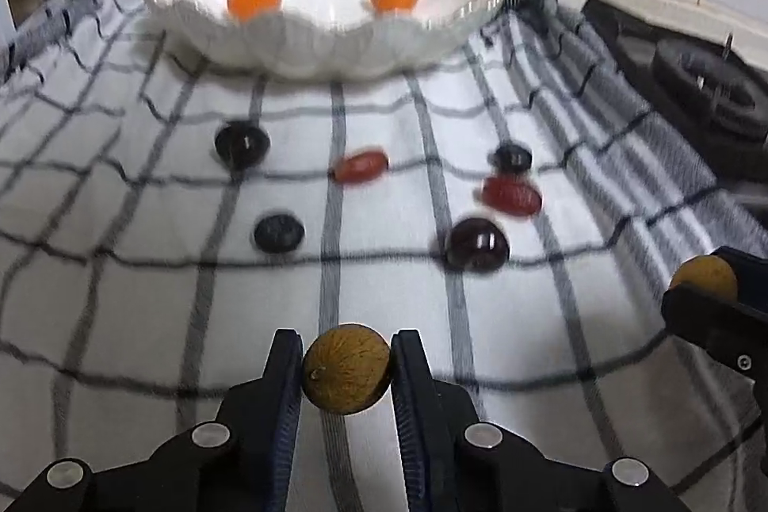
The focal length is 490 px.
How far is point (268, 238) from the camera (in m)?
0.214
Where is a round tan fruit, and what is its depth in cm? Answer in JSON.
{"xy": [345, 368], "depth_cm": 10.6}
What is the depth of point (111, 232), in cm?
21.8
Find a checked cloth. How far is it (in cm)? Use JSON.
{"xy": [35, 300], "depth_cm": 18.8}
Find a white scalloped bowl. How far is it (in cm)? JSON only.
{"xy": [324, 47], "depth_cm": 26.5}
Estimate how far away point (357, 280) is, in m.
0.210
